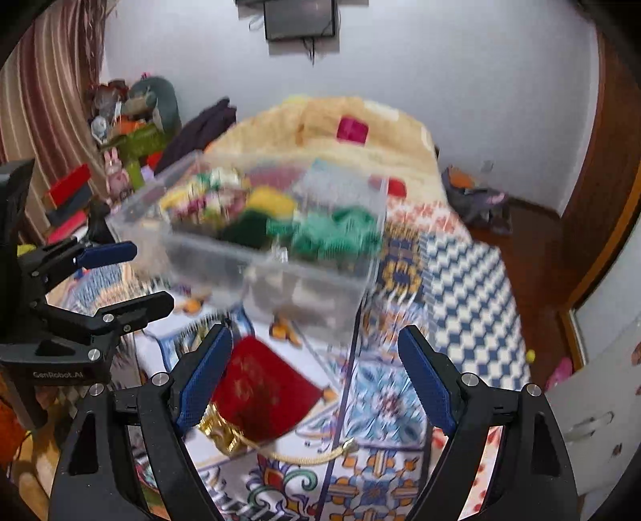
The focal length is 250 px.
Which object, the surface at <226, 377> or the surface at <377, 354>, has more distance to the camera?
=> Looking at the surface at <226, 377> and the surface at <377, 354>, the one further back is the surface at <377, 354>.
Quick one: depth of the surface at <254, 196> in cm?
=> Measured from the camera, the surface at <254, 196> is 18.6 centimeters away.
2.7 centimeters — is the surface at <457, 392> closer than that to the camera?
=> no
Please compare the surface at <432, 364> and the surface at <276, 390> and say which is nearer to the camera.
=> Comparing the surface at <432, 364> with the surface at <276, 390>, the nearer to the camera is the surface at <432, 364>.
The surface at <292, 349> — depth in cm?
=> Seen from the camera, the surface at <292, 349> lies at a depth of 18.9 centimeters.
